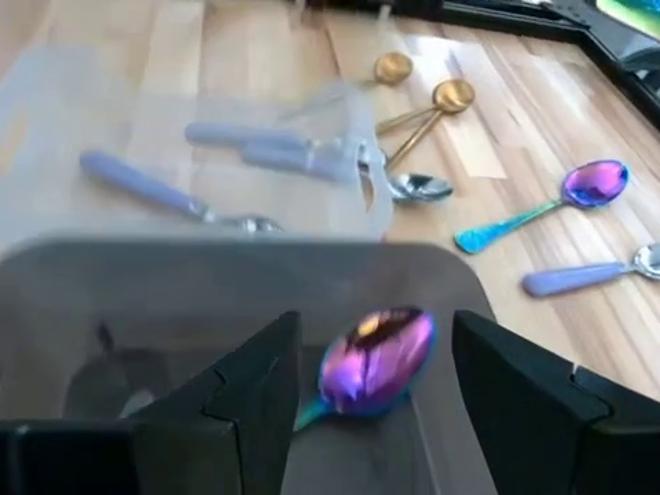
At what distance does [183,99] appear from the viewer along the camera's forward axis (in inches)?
14.83

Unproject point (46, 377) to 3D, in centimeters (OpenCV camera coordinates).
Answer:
(-12.5, 5.7, 19.7)

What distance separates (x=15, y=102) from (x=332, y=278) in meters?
0.287

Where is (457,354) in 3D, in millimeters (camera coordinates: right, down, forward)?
(30, 25, 102)

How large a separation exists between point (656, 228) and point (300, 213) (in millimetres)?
327

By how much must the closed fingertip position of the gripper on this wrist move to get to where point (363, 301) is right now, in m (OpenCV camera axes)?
(0.005, 0.010, 0.129)

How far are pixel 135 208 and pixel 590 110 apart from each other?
1.673 ft

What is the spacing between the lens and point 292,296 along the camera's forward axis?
0.228m

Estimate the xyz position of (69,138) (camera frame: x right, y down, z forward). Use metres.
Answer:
(-0.185, -0.078, 0.321)

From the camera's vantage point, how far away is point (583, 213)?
1.270ft

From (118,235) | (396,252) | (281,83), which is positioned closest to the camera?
(118,235)

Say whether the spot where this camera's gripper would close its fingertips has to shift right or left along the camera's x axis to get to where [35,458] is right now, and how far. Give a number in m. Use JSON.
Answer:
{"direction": "left", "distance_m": 0.037}

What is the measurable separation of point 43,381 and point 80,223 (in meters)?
0.112

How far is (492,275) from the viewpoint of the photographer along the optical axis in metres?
0.317

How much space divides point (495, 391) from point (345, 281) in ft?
0.474

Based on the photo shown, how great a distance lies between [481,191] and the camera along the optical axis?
14.86 inches

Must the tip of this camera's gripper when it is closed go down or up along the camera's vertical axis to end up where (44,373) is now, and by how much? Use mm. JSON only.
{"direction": "down", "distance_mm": 36}

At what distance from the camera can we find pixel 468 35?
23.12 inches

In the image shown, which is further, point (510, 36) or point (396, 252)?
point (510, 36)

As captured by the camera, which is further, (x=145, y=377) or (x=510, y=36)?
(x=510, y=36)

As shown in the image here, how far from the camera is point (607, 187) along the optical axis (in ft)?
1.242

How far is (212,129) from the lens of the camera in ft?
1.174

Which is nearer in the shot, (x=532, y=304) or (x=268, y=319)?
(x=268, y=319)

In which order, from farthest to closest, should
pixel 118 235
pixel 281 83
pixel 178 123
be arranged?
pixel 281 83
pixel 178 123
pixel 118 235

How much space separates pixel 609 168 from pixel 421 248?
0.282 m

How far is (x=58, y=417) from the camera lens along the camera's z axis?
8.00 inches

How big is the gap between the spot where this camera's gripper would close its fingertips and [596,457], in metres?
0.057
